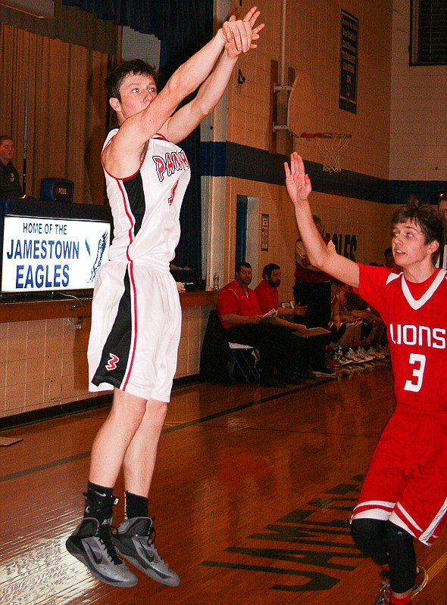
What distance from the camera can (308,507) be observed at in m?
4.78

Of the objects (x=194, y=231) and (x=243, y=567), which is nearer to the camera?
(x=243, y=567)

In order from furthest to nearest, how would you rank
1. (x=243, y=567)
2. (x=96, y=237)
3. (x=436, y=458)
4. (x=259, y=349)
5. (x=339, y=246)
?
1. (x=339, y=246)
2. (x=259, y=349)
3. (x=96, y=237)
4. (x=243, y=567)
5. (x=436, y=458)

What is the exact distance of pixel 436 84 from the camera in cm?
1505

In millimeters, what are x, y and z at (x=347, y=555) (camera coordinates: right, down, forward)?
(574, 1175, 4016)

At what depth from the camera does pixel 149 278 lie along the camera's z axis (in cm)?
337

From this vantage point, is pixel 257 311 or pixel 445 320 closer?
pixel 445 320

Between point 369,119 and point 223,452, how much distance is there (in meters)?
9.67

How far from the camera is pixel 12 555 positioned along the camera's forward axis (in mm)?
3910

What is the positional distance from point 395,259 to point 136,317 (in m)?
1.00

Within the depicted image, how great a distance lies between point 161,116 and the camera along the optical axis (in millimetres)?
3066

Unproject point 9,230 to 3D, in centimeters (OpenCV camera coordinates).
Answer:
(-163, -55, 659)

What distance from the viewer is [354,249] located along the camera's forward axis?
14172 millimetres

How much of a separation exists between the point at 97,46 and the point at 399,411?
9463 millimetres

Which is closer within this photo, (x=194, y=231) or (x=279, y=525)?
(x=279, y=525)

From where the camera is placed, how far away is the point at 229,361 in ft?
30.7

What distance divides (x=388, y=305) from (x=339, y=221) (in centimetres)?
1026

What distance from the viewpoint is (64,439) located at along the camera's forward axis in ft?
21.0

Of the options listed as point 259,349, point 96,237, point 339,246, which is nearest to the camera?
point 96,237

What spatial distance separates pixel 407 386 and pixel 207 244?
6.85 metres

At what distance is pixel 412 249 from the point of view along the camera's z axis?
3172 millimetres

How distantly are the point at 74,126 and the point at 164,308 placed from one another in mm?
8581

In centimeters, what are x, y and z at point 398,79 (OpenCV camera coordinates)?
(313, -398, 1545)
